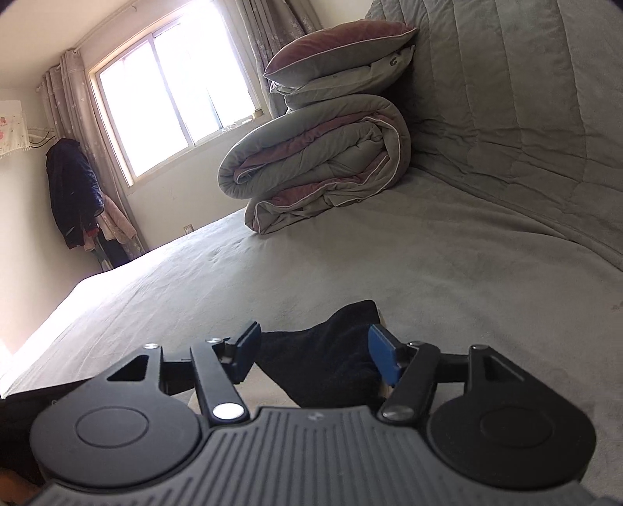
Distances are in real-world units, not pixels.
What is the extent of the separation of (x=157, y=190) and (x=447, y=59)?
2412 millimetres

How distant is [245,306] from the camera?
40.5 centimetres

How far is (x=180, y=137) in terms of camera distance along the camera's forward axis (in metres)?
2.19

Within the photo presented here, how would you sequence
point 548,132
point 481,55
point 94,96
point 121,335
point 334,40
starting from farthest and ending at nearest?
point 94,96 > point 334,40 > point 121,335 > point 481,55 > point 548,132

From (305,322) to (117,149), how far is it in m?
2.73

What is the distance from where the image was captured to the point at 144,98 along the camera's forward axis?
199.9cm

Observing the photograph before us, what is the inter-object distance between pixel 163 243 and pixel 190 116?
114.9 centimetres

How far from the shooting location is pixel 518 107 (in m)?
0.30

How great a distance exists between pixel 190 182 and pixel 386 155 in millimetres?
2011

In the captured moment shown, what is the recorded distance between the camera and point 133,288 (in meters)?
0.76

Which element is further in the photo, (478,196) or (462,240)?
(478,196)

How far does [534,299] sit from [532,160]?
0.794ft

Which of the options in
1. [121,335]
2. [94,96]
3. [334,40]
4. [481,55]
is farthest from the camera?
[94,96]

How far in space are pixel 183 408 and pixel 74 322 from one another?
1.03 meters

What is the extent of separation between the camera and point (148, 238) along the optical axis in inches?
92.25

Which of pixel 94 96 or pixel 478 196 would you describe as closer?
pixel 478 196

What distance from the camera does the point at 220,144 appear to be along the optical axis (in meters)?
2.14

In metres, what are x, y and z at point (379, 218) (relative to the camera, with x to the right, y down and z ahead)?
(0.116, -0.070, 0.499)

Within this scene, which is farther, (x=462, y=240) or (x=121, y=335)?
(x=121, y=335)

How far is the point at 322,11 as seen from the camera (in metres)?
1.50

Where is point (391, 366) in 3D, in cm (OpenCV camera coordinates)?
(2.7, 3.7, 9.3)

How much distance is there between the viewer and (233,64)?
1.99m

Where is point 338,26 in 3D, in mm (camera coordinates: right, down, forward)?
(69, -627, 596)
